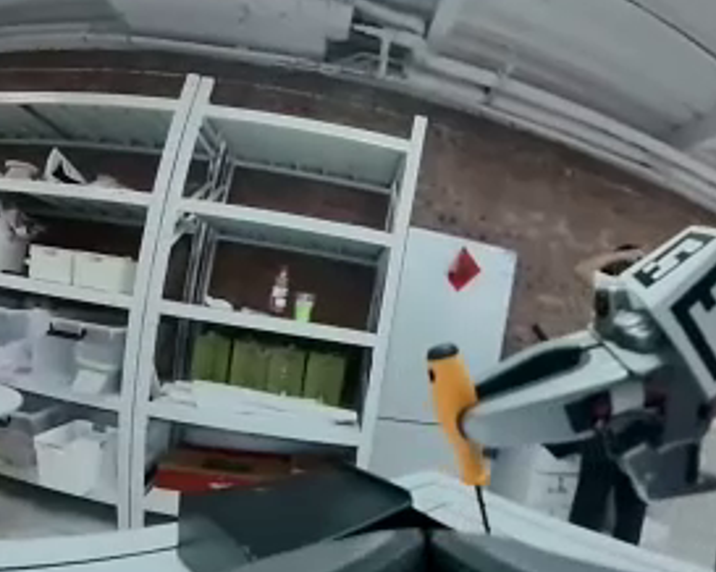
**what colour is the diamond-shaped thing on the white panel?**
It's red.

**What is the Euclidean distance between the box at x=292, y=515 and the spot at x=570, y=90?**
About 306 cm, straight-line.

**Is the box at x=292, y=515 farther from the camera than the spot at x=604, y=224, or is it the other way around?**
The spot at x=604, y=224 is farther.

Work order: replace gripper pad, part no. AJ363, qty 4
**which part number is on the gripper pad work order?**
The part number is AJ363.

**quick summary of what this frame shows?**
A robotic gripper holds a hand tool in a storage room with pale metal shelving holding boxes and bins against a brick-coloured wall.

**From the camera, how far is the spot at x=664, y=161?**
It's about 225 cm away.

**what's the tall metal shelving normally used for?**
Storing items

